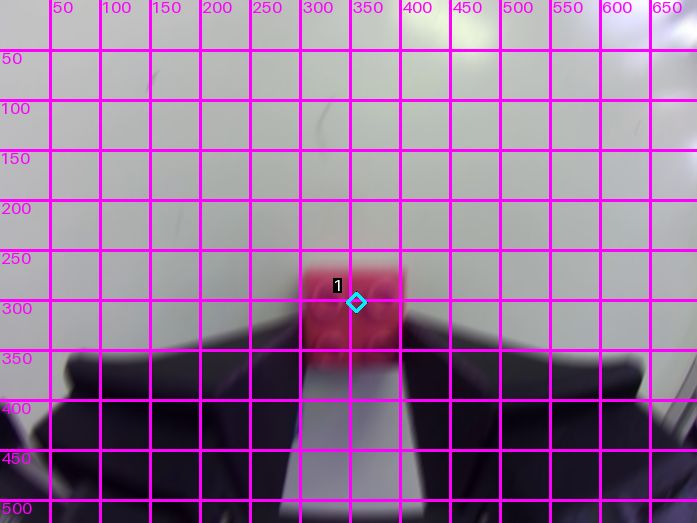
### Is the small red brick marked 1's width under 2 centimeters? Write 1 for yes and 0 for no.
0

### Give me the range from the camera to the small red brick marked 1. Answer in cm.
9.8 centimeters

